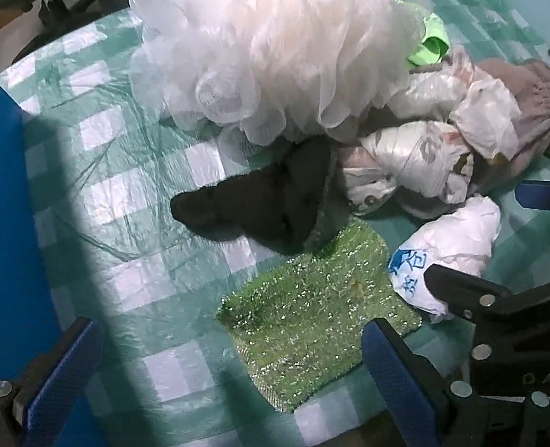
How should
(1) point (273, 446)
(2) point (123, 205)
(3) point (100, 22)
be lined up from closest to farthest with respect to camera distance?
(1) point (273, 446), (2) point (123, 205), (3) point (100, 22)

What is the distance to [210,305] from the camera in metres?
0.182

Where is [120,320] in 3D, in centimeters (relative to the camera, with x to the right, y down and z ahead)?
(-9.2, 5.9, 17.5)

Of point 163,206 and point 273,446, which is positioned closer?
point 273,446

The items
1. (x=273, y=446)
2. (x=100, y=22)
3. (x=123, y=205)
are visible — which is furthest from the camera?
(x=100, y=22)

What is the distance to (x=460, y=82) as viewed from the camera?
15.6 cm

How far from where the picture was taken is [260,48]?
0.121 metres

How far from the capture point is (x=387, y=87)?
6.06 inches

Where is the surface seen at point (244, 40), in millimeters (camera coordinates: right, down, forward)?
(-10, -76, 119)

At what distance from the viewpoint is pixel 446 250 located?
0.156 metres

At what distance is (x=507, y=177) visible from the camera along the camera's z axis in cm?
20.2

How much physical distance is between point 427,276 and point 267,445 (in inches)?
5.14

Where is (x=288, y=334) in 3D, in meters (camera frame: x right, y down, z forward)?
(0.008, 0.061, 0.172)

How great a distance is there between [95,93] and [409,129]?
0.228 meters

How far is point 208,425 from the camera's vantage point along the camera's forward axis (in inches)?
6.36

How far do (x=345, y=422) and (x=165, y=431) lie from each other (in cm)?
10.8

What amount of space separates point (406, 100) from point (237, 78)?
94 millimetres

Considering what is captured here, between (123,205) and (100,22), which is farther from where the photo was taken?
(100,22)

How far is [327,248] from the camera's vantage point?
18.5 cm

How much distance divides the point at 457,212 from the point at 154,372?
8.01 inches

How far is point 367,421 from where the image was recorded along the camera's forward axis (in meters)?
0.167

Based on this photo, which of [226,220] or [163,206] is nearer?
[226,220]

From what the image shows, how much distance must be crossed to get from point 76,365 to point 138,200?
13.5 cm
